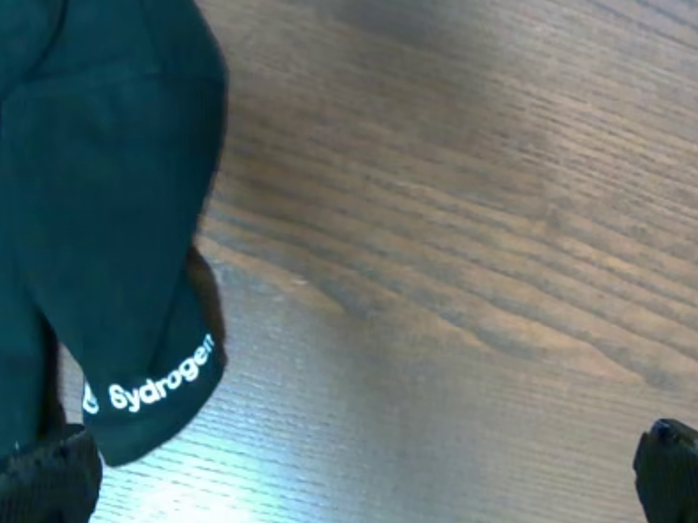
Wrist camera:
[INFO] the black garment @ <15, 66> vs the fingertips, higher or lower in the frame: higher
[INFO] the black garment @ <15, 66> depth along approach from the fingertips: 18 centimetres
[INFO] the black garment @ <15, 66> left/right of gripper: left
